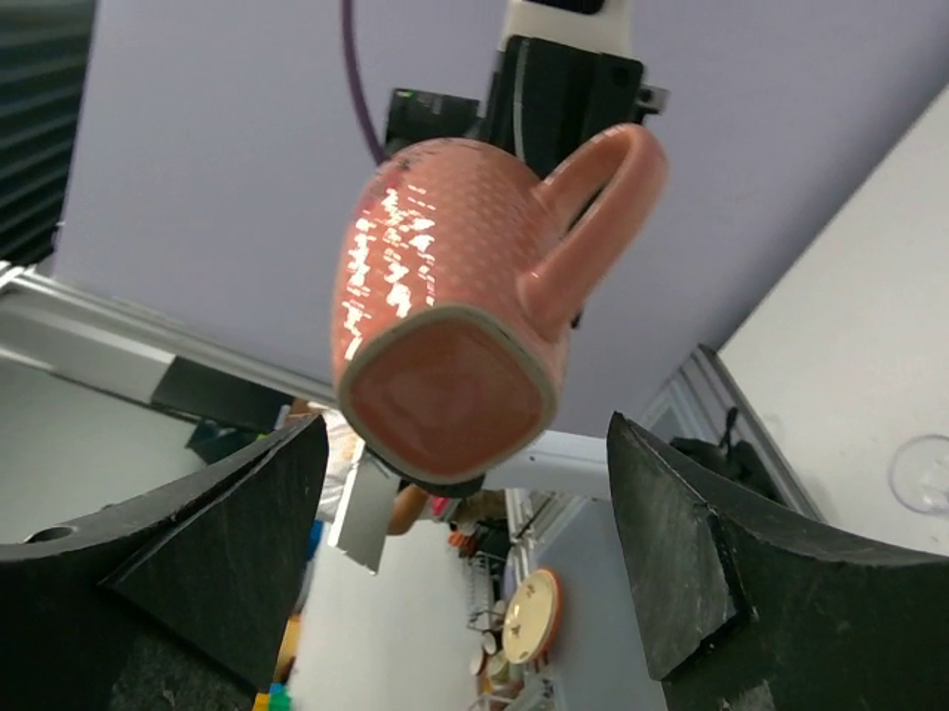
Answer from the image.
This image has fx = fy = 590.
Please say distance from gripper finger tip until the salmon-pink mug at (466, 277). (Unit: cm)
Close to 3.8 cm.
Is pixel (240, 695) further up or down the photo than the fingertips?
In the photo, pixel (240, 695) appears further down.
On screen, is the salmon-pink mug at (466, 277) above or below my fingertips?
In the picture, the salmon-pink mug at (466, 277) is above the fingertips.
